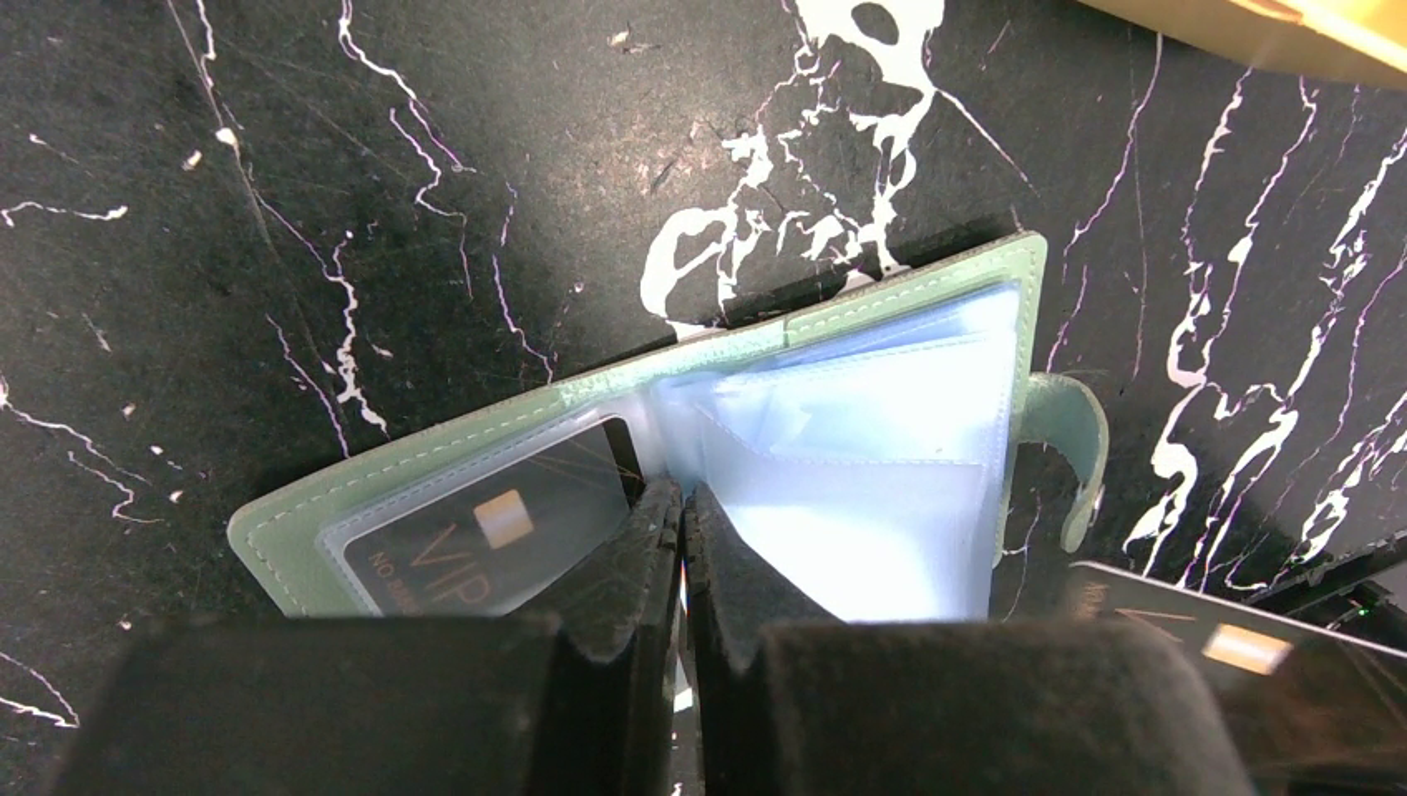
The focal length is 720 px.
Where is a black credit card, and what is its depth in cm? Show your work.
Location: (477, 551)
Edges: (371, 598), (641, 477)
Span in pixels = sqrt((641 - 371)^2 + (598 - 477)^2) = 296 px
Physical span ≈ 5.4 cm
Depth = focal length * physical span / span in pixels = 720 * 5.4 / 296 = 13.1 cm
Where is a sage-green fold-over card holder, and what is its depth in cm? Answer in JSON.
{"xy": [281, 526], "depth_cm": 12.0}
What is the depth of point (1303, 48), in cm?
10.7
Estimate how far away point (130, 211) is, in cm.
9.3
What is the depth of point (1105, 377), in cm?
18.5
